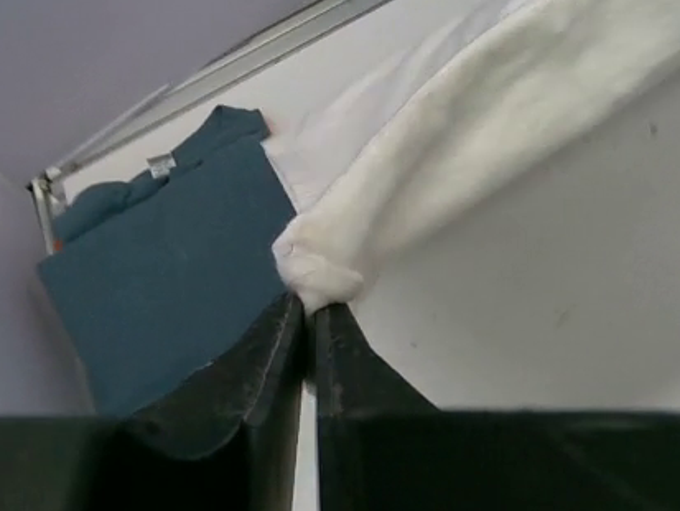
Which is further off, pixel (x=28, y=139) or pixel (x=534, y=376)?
Between pixel (x=28, y=139) and pixel (x=534, y=376), the object deeper in the scene is pixel (x=28, y=139).
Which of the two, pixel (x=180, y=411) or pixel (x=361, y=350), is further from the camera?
Between pixel (x=361, y=350) and pixel (x=180, y=411), the one that lies farther from the camera is pixel (x=361, y=350).
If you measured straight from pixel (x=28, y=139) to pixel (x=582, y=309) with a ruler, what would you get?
Measured point to point, pixel (x=28, y=139) and pixel (x=582, y=309) are 0.619m apart.
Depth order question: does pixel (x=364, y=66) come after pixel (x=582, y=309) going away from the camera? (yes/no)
yes
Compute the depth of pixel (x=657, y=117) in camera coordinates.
Relative to the camera, pixel (x=657, y=117) sits at a depth of 0.590m.
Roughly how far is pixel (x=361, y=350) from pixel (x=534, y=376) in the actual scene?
Measured in 3D, the distance from pixel (x=361, y=350) to pixel (x=534, y=376) is 0.469m.
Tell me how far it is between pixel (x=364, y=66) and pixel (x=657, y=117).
The distance separating pixel (x=364, y=66) and pixel (x=657, y=117) is roughly 0.297m.
